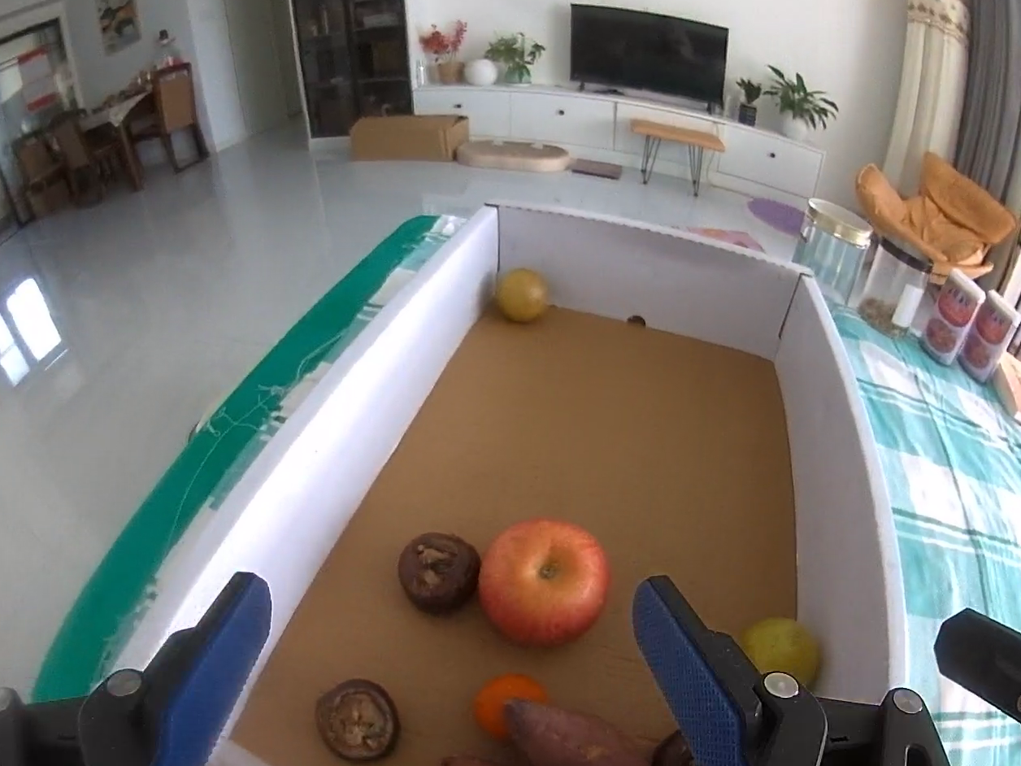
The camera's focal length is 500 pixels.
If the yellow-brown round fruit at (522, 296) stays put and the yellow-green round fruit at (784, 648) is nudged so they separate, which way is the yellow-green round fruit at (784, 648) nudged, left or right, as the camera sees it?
right

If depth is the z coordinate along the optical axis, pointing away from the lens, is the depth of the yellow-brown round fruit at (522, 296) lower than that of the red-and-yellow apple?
no

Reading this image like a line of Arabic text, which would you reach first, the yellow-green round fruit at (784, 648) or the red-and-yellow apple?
the yellow-green round fruit

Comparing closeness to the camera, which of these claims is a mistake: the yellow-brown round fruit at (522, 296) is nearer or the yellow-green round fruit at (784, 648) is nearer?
the yellow-brown round fruit is nearer

